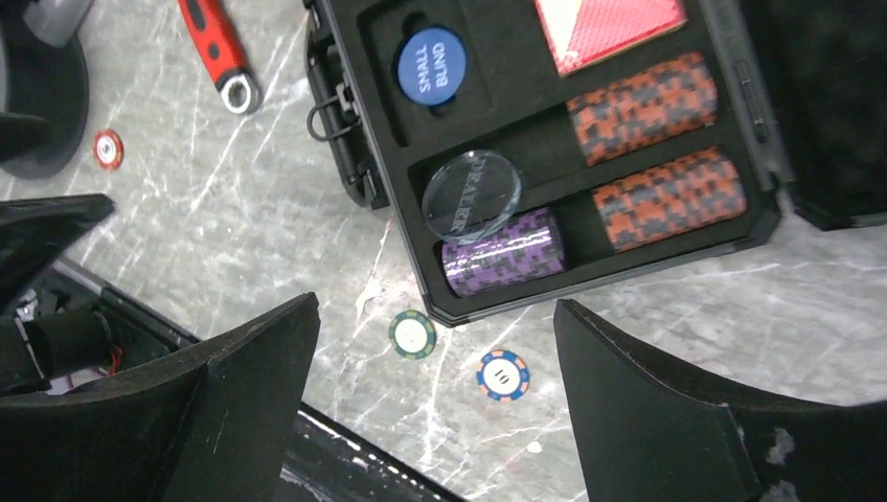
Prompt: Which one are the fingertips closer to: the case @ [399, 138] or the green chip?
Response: case

